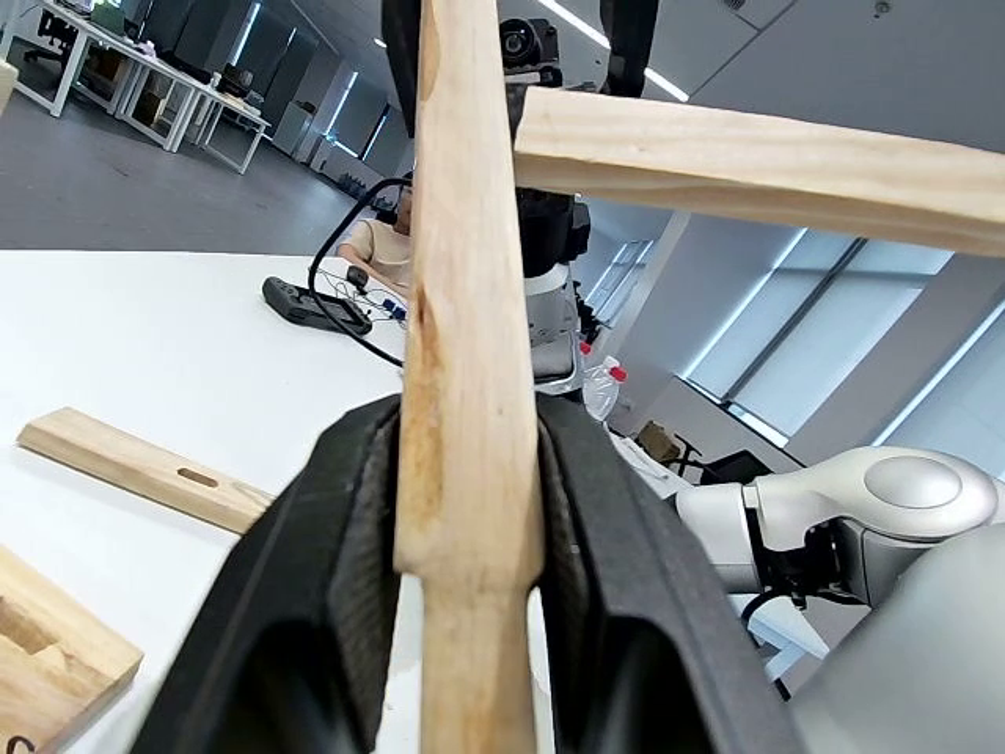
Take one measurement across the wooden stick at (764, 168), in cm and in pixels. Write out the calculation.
True span ≈ 3.0 cm
Endpoints: (756, 221), (772, 117)
Span in pixels = √((772 - 756)² + (221 - 117)²) = 105 px
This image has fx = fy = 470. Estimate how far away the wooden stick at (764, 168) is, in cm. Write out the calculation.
Distance = focal length · true span / span in pixels = 470 · 3.0 / 105 = 13.4 cm
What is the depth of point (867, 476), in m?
0.315
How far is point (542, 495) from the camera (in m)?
0.073
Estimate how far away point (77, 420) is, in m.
0.322
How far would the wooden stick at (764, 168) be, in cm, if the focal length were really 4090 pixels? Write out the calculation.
Distance = focal length · true span / span in pixels = 4090 · 3.0 / 105 = 116.9 cm
